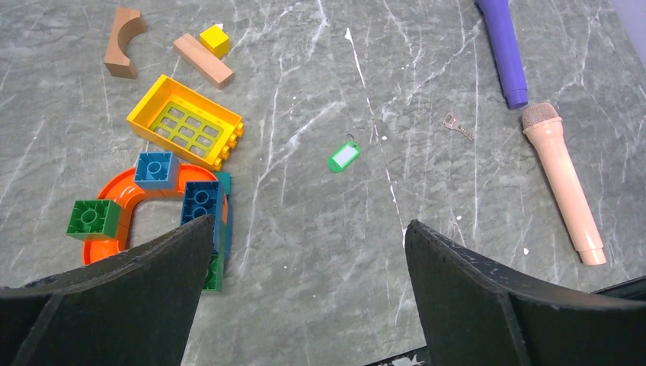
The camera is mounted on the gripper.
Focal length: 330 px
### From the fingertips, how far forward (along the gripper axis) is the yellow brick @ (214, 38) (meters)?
The yellow brick @ (214, 38): 0.30 meters.

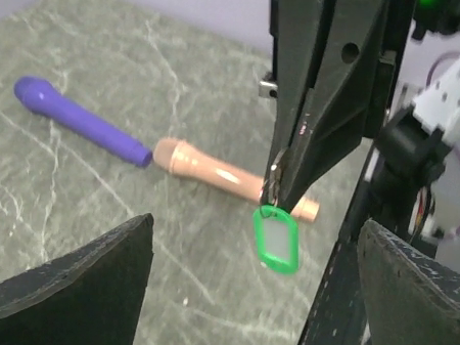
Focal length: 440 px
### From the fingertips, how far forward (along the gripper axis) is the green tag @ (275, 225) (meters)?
The green tag @ (275, 225): 0.03 meters.

